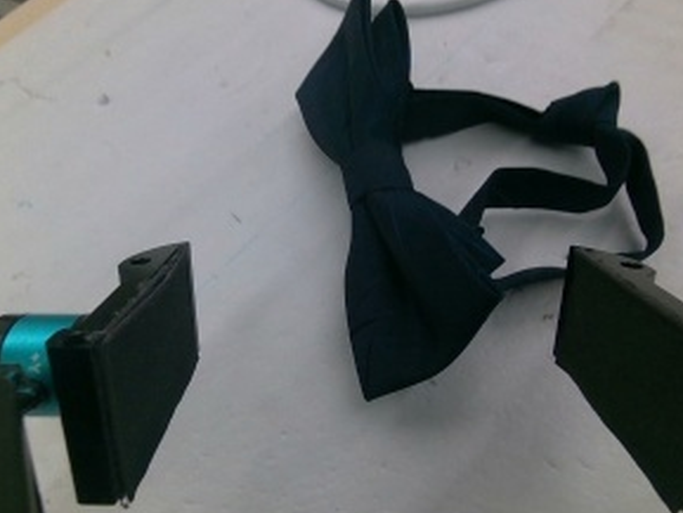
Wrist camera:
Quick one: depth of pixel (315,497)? 136 mm.
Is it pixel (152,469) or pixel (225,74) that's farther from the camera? Pixel (225,74).
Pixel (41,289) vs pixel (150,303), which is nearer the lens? Pixel (150,303).
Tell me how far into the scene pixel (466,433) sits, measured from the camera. 136 mm.
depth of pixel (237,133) 204 mm.
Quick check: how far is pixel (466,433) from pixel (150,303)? 93 mm.
